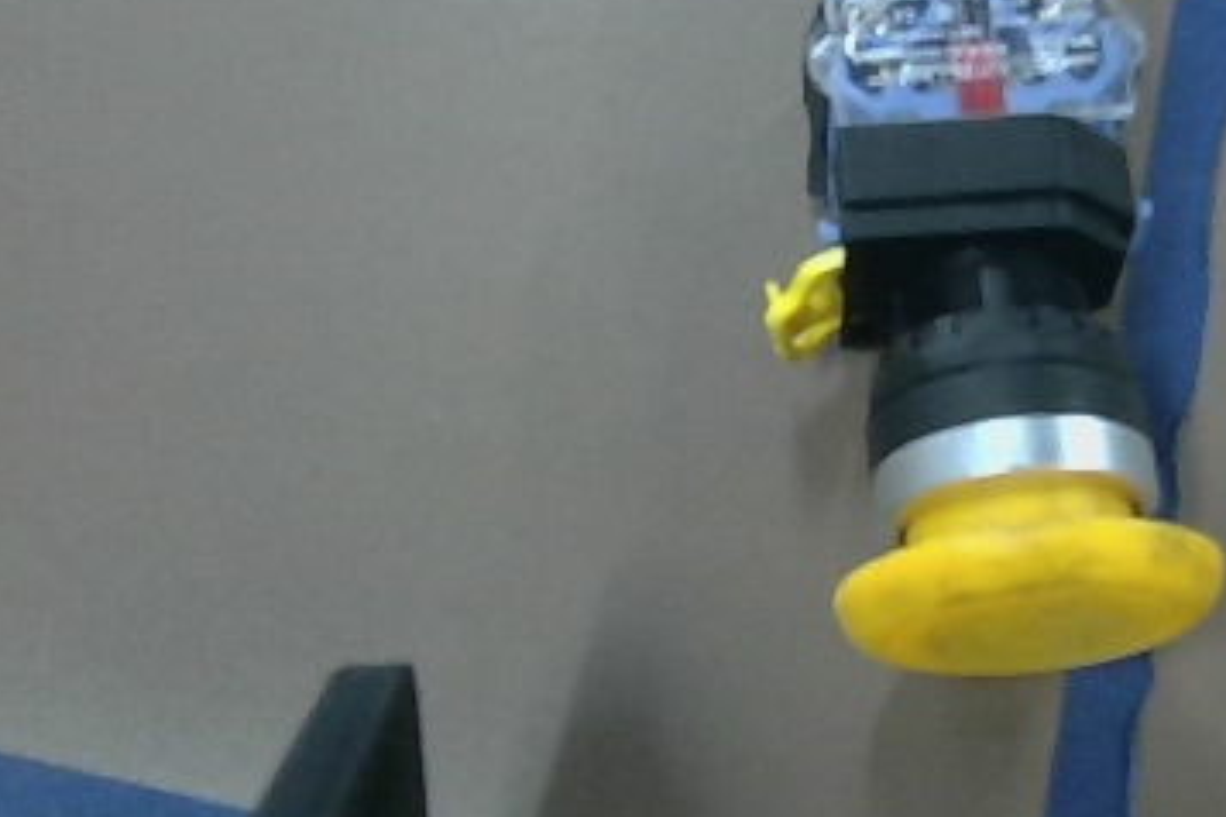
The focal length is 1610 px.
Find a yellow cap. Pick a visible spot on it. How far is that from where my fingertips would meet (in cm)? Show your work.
Where the fingertips would meet: pixel (885, 716), depth ≈ 15.9 cm
Yellow cap: pixel (1035, 571), depth ≈ 14.8 cm
Ahead = object depth - fingertip depth = 14.8 - 15.9 = -1.1 cm
Right of the fingertips ≈ 1.3 cm
Down from the fingertips ≈ -1.6 cm
Distance = sqrt(ahead^2 + right^2 + down^2) = sqrt((-1.1)^2 + 1.3^2 + (-1.6)^2) = 2.3 cm
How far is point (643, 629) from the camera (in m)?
0.180
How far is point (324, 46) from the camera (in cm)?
21.1
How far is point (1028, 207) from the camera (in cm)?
16.8
